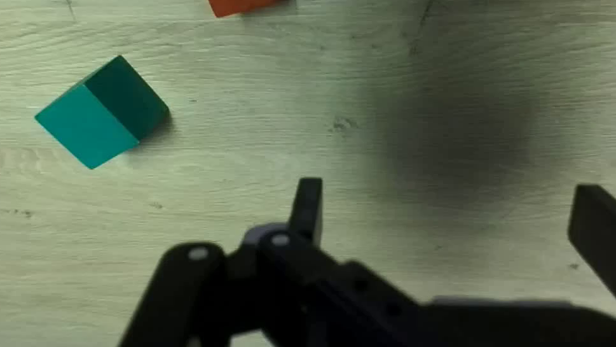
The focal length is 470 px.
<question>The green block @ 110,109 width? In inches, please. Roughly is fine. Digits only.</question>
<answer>3</answer>
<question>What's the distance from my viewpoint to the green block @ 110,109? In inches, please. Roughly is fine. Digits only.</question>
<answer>12</answer>
